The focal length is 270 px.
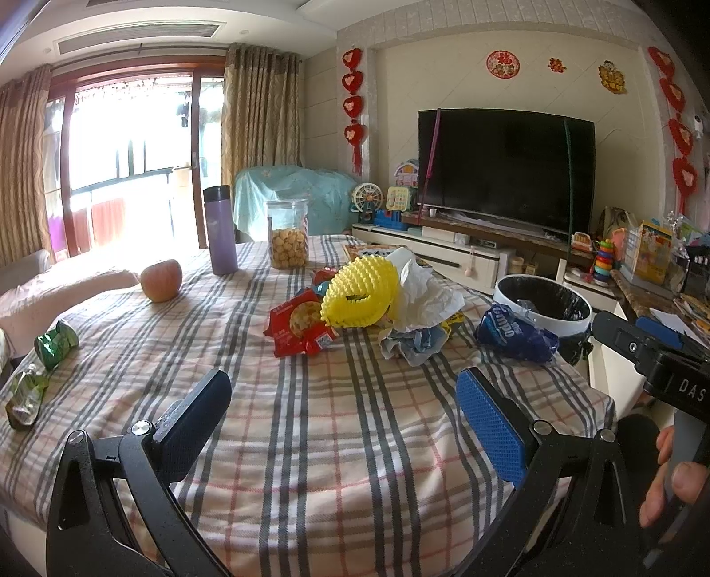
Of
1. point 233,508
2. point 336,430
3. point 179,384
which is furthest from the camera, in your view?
point 179,384

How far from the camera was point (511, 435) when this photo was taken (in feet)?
0.198

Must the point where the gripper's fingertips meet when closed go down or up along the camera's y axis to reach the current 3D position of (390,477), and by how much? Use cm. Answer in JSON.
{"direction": "down", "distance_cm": 9.9}

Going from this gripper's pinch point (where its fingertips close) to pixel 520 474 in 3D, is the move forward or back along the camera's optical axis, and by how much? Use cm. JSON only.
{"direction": "back", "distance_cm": 8.0}

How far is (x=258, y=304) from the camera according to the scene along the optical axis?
43.0cm

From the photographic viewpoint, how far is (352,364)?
0.298m

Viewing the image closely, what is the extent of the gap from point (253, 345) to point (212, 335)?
6.4 cm

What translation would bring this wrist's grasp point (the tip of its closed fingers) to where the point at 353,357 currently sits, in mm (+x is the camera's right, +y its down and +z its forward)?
(13, 40, 178)

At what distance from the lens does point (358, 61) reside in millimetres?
1793

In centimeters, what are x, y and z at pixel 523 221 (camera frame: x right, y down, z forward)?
(107.7, -41.9, 132.8)

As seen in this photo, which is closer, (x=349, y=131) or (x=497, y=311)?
(x=497, y=311)

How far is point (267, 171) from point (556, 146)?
2.298 meters

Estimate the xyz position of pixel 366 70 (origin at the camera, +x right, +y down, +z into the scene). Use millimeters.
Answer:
(217, -1912, 1791)

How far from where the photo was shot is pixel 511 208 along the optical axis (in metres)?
1.360

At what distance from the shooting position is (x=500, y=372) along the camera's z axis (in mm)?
259

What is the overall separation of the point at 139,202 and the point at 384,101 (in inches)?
127.35

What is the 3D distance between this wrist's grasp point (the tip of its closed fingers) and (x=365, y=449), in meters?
0.111

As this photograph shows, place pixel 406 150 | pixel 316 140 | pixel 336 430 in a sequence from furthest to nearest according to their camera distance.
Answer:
pixel 316 140 → pixel 406 150 → pixel 336 430

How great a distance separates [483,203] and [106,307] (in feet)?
6.056

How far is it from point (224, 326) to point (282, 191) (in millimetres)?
1926

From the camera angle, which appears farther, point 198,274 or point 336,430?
point 198,274

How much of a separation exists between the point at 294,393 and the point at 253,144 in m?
2.694

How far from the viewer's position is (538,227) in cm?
127.0

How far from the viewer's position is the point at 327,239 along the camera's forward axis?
0.820 meters

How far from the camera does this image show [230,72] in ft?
5.896

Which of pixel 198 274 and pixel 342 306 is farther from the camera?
pixel 198 274

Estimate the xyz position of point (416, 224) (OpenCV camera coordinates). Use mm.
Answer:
(488, -441, 1699)
